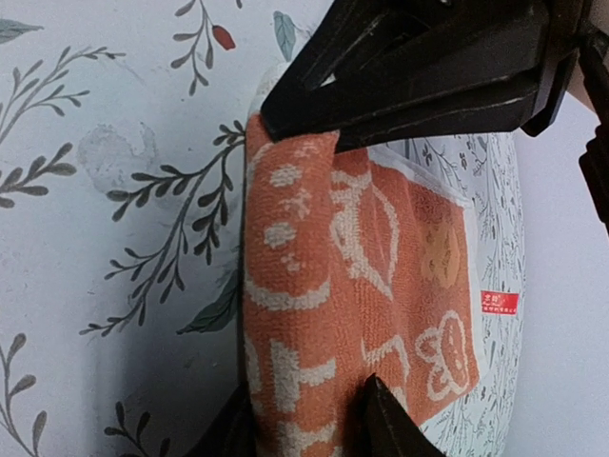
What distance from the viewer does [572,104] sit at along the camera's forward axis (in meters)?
0.439

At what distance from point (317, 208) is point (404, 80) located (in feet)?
0.125

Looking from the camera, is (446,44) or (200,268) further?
(200,268)

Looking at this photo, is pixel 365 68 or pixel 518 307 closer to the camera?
pixel 365 68

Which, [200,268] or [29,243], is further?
[200,268]

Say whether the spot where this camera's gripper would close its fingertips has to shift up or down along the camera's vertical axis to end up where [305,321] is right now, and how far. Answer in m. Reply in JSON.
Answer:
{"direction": "up", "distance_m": 0.030}

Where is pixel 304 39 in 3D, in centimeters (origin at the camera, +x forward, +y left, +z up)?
(13.0, 0.0, 8.4)

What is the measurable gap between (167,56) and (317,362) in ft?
0.320

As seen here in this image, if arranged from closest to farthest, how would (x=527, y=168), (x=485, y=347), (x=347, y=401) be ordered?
(x=347, y=401), (x=485, y=347), (x=527, y=168)

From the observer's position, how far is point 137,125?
79 mm

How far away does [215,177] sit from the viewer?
9.6 cm

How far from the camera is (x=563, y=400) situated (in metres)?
0.359

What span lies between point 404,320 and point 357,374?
5.6cm

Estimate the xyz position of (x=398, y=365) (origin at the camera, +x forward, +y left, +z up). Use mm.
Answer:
(113, -35, -53)

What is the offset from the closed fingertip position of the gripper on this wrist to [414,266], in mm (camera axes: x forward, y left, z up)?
(53, -50, 33)

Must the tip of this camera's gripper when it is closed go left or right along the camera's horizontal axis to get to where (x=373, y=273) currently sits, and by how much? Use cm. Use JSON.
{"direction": "right", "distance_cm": 2.2}

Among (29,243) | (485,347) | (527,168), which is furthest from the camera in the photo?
(527,168)

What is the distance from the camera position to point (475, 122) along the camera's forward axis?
8.6cm

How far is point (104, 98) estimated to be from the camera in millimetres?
72

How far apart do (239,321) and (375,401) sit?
0.047 metres

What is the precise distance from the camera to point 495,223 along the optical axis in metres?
0.316

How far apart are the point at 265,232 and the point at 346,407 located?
0.051m

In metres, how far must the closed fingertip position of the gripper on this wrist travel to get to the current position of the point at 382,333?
0.032

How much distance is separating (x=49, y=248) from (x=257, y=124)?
0.226 ft

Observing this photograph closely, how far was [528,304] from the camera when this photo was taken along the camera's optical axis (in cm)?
45.3

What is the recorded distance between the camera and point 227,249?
0.097m

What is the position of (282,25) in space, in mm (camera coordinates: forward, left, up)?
(121, 10, 86)
